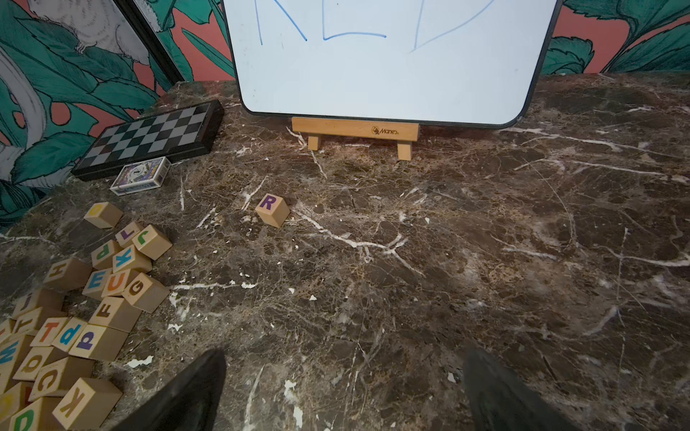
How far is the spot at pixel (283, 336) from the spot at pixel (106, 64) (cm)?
Around 76.7cm.

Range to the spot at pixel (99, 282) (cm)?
Around 30.6cm.

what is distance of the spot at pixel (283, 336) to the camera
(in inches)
Around 10.1in.

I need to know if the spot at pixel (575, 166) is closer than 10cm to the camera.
Nope.

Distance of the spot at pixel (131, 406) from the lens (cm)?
Around 24.7cm.

